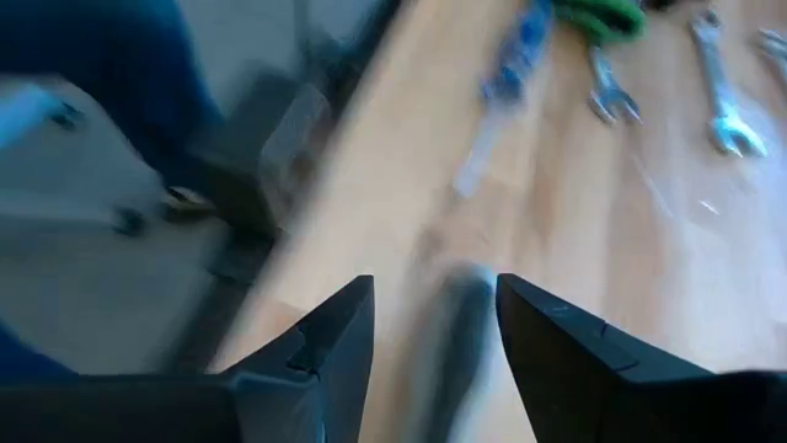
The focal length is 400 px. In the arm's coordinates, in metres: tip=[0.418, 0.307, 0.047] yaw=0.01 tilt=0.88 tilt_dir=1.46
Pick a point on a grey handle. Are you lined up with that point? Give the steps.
Grey handle: at (449, 332)
Where the gripper would land if lowered straight down: (405, 338)
Offset right in the picture ≈ 0.017 m
Offset up in the picture ≈ 0.003 m
Picture right, in the arm's axes = (cos(yaw), sin(yaw)) = (cos(0.01), sin(0.01)) = (1.000, 0.010)
Picture up, in the arm's axes = (-sin(yaw), cos(yaw)) = (-0.010, 1.000)
Move = offset right × picture right + offset up × picture up = 0.017 × (1.000, 0.010) + 0.003 × (-0.010, 1.000) = (0.017, 0.003) m
New position = tip + move = (0.418, 0.307) + (0.017, 0.003) = (0.435, 0.310) m
Distance to move = √(0.017² + 0.003²) = 0.017 m
Lined up (within 0.02 m)? 0.017 < 0.02, so yes
